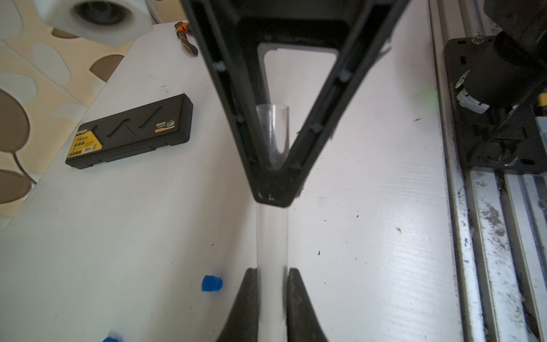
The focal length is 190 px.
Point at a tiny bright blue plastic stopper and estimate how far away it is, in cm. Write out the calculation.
Location: (211, 283)
Endpoints: (202, 283), (222, 283)
Size in the image = 222 - 202 = 20 px
Actual size ~ 2.4 cm
Depth = focal length * actual size / size in the image = 190 * 2.4 / 20 = 22.8 cm
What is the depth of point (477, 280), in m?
0.180
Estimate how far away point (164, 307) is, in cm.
23.3
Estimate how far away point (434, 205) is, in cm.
21.2
